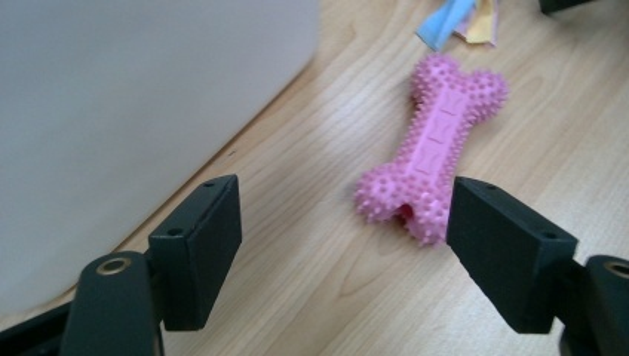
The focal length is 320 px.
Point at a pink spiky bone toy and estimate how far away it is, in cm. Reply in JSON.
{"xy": [433, 149], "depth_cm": 17.2}
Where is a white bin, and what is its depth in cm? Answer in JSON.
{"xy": [134, 95], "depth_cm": 12.2}
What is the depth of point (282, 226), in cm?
18.7
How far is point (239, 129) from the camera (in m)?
0.198
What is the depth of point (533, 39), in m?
0.235
